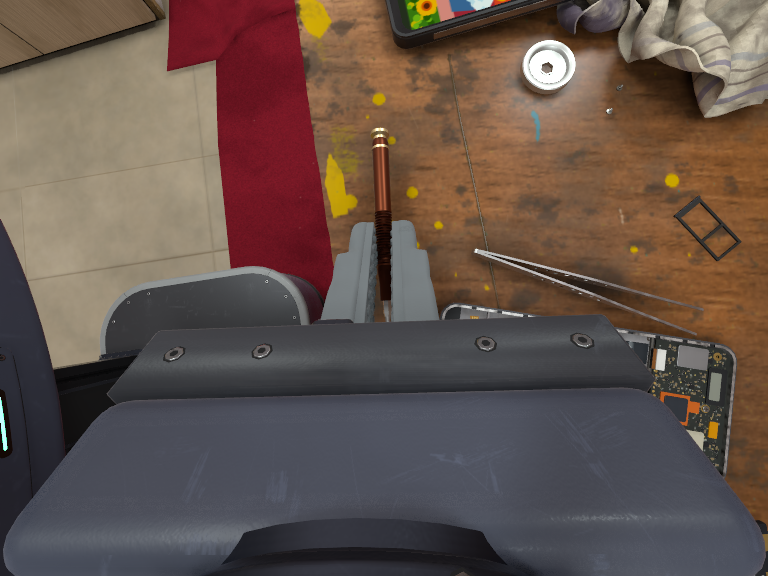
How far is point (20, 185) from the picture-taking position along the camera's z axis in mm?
1026

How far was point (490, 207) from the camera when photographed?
0.604 ft

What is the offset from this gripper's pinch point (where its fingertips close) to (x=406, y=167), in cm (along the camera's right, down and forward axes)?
(1.3, -4.6, 2.6)

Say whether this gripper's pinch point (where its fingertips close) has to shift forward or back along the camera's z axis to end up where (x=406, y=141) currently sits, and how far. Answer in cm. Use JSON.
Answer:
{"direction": "forward", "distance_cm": 2.7}

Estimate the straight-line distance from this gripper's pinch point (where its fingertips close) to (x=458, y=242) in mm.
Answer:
48

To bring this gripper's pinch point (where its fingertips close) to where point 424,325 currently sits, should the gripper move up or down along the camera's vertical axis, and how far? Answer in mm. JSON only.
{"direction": "down", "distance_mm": 33}

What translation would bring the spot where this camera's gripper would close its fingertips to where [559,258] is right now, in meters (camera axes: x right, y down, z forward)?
(0.098, 0.008, 0.018)

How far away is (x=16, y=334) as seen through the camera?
0.761 ft

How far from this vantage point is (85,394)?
548mm

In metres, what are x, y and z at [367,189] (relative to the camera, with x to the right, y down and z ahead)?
(-0.010, -0.058, 0.188)

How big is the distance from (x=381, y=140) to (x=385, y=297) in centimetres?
7.9

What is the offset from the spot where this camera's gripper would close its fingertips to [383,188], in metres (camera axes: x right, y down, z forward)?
(0.000, -0.025, 0.000)

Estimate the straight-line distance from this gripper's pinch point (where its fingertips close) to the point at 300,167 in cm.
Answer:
92.2

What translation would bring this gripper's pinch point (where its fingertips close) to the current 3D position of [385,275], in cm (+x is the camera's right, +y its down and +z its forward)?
(0.1, 1.8, -0.2)

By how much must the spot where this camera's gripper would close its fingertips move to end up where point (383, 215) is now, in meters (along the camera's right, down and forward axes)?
(0.000, -0.012, -0.001)

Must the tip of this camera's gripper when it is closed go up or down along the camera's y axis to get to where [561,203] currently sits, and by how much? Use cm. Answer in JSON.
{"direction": "up", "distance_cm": 2.3}

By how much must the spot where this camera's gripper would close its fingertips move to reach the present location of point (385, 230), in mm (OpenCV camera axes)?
(1, -4, -1)

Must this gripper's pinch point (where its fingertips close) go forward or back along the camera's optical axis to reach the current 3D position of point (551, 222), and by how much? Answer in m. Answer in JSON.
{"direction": "forward", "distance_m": 0.020}
